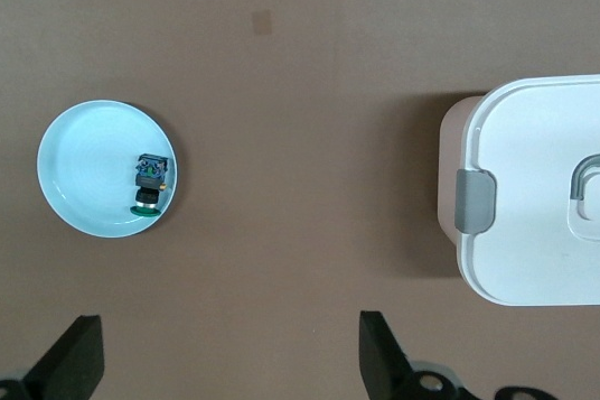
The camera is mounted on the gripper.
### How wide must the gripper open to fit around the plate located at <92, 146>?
~7.2in

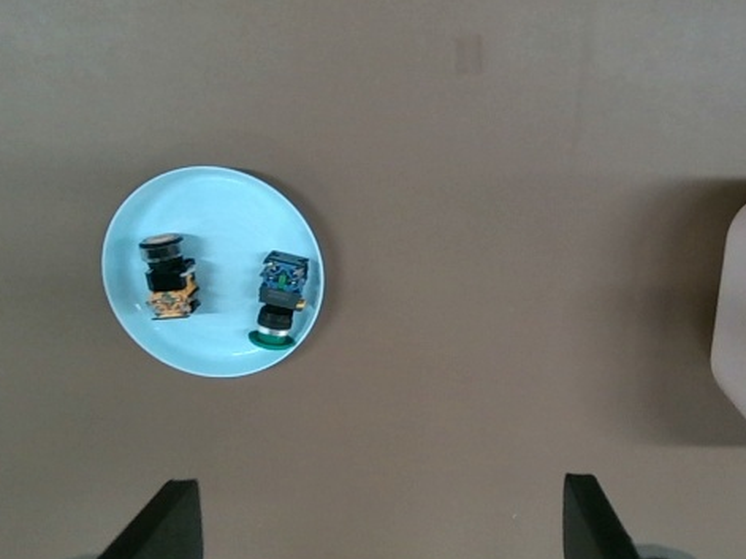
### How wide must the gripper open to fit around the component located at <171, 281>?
~1.5in

